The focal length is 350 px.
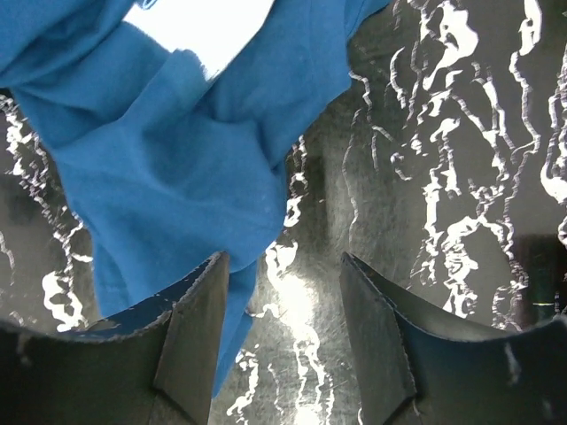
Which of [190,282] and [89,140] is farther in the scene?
[89,140]

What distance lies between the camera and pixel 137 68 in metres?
0.222

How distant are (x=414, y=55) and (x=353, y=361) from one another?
238 millimetres

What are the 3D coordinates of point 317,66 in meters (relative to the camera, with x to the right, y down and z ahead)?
(0.019, -0.095, 0.219)

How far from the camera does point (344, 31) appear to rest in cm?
21.1

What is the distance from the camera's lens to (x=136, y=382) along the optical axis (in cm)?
6.1

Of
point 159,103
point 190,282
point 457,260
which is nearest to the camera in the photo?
point 190,282

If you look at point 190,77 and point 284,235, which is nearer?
point 190,77

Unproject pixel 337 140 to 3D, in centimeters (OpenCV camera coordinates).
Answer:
(3.7, -5.5, 25.0)

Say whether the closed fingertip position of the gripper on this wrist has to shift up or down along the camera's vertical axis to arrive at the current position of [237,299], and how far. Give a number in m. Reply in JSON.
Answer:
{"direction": "down", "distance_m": 0.038}

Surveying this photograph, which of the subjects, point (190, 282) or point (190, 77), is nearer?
point (190, 282)

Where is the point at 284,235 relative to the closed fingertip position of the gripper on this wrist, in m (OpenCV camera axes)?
(0.000, -0.005, 0.111)

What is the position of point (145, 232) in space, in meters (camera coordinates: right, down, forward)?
(-0.095, 0.011, 0.232)

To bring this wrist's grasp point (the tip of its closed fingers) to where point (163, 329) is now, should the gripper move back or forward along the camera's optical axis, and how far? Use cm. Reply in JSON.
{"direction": "back", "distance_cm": 7.5}

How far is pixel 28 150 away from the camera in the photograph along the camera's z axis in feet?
0.789

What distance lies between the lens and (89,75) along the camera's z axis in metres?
0.218

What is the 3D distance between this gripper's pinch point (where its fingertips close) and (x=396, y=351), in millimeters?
79

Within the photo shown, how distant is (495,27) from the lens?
242 mm

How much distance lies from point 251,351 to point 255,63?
213mm

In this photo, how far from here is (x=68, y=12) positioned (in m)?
0.201

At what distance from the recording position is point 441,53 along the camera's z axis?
0.243 m

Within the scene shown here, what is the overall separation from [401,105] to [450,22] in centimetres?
6.5

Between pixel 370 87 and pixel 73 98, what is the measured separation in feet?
0.648

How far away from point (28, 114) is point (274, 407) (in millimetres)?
281

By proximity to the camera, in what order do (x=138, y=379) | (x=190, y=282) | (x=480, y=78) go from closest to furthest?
(x=138, y=379) → (x=190, y=282) → (x=480, y=78)

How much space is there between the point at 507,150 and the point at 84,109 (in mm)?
299

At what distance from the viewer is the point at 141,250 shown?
0.756 feet
